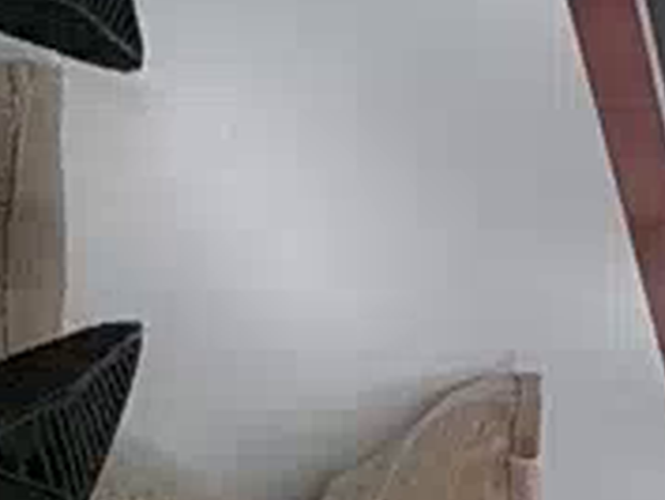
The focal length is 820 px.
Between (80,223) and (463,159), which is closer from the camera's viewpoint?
(80,223)

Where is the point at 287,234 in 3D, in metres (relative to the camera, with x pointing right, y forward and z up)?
(-0.016, 0.321, 0.006)

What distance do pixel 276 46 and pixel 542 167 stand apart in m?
0.216

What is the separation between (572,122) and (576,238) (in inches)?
2.93

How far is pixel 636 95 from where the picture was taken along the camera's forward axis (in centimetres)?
296.6

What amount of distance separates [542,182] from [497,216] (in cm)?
5.6

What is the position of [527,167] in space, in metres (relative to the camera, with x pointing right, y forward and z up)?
(0.113, 0.456, 0.048)

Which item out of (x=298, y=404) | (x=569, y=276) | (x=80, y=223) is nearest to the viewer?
(x=80, y=223)

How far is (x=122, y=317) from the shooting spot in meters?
0.268

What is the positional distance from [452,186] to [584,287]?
164 mm

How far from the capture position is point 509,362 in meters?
0.447

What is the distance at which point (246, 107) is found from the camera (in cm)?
30.2

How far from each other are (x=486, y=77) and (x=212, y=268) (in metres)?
0.200

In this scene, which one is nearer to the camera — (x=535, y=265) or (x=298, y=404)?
(x=298, y=404)

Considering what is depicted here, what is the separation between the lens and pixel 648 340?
60.7cm

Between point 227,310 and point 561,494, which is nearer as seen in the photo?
point 227,310

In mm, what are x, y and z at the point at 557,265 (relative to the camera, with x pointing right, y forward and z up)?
(138, 487, -9)

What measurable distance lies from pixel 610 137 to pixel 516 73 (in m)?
2.498

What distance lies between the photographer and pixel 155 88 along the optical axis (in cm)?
27.4

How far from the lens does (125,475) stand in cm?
27.0

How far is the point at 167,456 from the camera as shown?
28.3cm

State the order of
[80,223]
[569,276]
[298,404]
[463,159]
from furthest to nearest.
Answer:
[569,276], [463,159], [298,404], [80,223]

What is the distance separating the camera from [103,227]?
0.856ft
